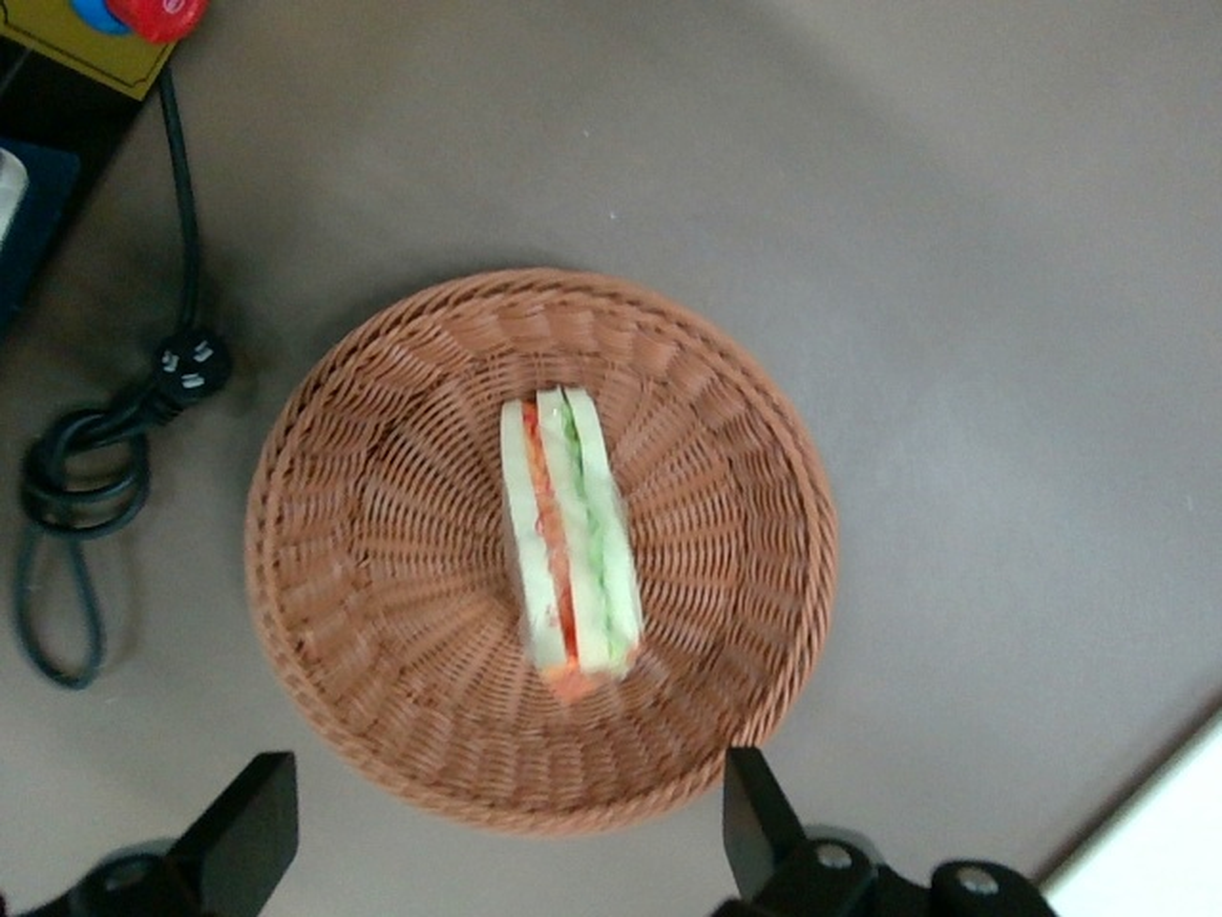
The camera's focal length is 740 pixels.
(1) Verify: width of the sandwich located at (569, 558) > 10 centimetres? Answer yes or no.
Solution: No
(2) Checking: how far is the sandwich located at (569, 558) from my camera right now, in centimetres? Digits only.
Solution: 32
